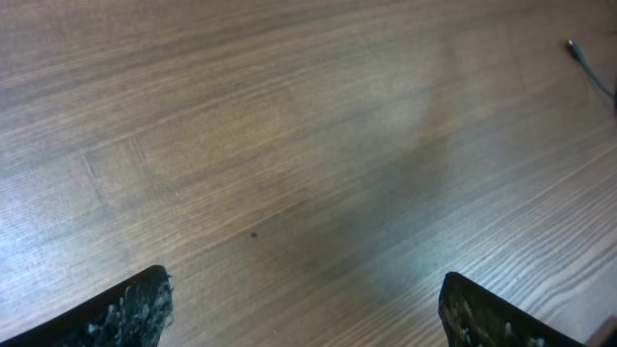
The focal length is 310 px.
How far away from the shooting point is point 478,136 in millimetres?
364

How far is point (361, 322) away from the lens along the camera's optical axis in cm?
29.5

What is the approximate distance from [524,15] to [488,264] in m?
0.33

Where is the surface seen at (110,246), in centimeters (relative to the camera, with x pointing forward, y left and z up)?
(22.9, 14.6, -5.3)

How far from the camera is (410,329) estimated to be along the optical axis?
0.31m

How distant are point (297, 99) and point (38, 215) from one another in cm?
21.6

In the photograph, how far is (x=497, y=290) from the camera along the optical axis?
0.36 metres

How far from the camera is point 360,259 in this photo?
299 mm

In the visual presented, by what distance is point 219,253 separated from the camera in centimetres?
25.5

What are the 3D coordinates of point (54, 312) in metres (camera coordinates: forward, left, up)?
(0.214, 0.176, -0.096)

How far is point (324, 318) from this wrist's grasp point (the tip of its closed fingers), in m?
0.21

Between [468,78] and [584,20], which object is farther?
[584,20]

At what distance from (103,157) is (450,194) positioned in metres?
0.33

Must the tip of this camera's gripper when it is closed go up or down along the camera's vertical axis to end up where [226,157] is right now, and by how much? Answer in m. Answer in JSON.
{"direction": "up", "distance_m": 0.048}

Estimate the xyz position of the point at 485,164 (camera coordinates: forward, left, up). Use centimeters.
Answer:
(36.4, -20.7, 1.2)

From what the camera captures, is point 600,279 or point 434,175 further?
point 600,279

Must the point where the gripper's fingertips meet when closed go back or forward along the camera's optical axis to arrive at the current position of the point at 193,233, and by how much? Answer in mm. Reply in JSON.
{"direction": "forward", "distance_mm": 154}

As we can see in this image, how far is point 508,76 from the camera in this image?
38.9cm

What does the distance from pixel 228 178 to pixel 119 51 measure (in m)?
0.13

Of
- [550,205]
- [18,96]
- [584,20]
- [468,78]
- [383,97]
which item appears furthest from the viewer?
[584,20]

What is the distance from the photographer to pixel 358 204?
30.2 cm

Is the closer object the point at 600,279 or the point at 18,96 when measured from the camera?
the point at 18,96

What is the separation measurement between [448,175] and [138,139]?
0.30m

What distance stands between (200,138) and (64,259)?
0.422ft

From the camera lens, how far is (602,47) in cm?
46.4

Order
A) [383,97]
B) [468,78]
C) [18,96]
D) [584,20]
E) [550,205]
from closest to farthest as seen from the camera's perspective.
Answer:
[18,96] → [383,97] → [468,78] → [550,205] → [584,20]

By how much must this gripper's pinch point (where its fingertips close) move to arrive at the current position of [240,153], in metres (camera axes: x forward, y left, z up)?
(0.171, 0.057, 0.051)
